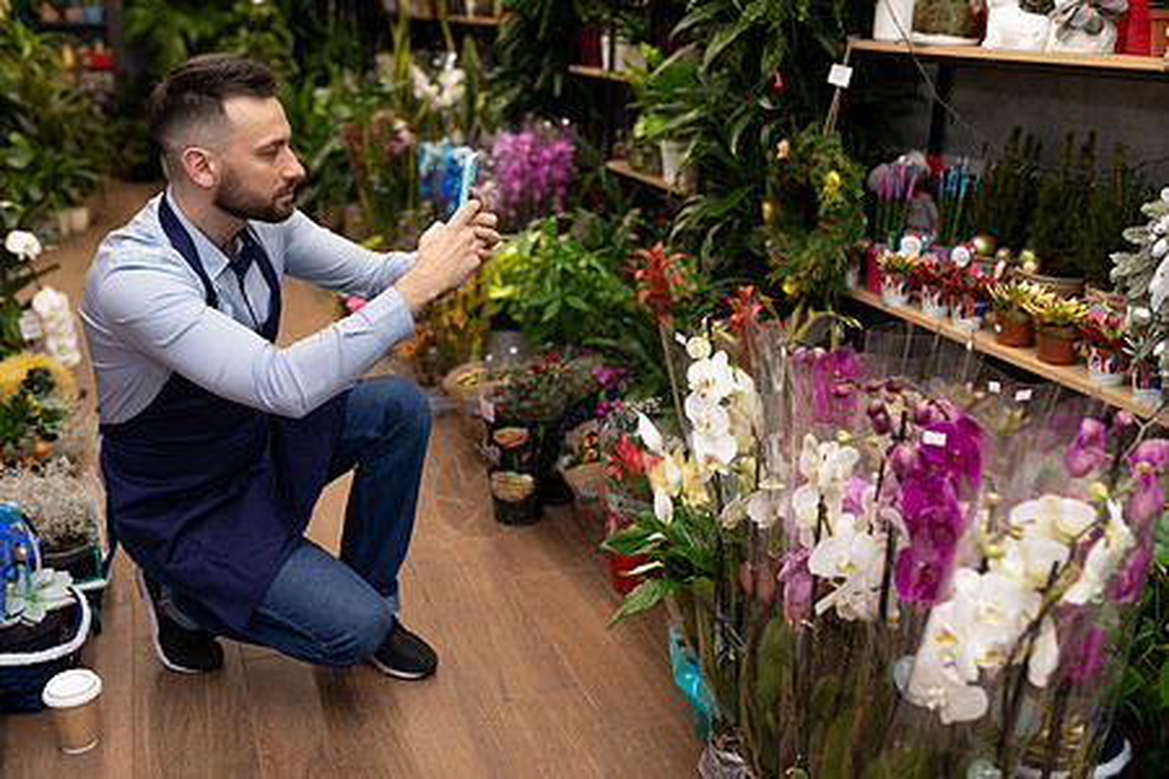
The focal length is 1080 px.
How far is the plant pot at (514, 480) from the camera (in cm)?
307.4
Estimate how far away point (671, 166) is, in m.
3.903
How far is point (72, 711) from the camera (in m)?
2.133
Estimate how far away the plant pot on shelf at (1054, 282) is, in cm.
252.9
